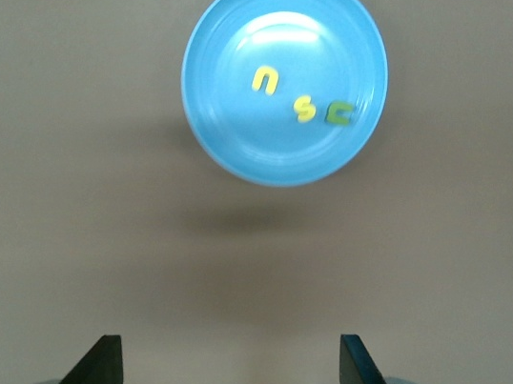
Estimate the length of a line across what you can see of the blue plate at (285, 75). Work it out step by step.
Real span ≈ 19.5 cm
Opposite edges: (181, 78), (386, 78)
Span in the image = 386 - 181 = 205 px
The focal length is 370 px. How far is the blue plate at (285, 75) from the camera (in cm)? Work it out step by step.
Distance = focal length × real span / span in the image = 370 × 19.5 / 205 = 35.2 cm
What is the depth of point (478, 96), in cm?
38.4
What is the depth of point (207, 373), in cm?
52.0
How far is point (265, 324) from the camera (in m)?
0.490
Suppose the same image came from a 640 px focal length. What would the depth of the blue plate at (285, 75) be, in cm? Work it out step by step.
Distance = focal length × real span / span in the image = 640 × 19.5 / 205 = 60.9 cm
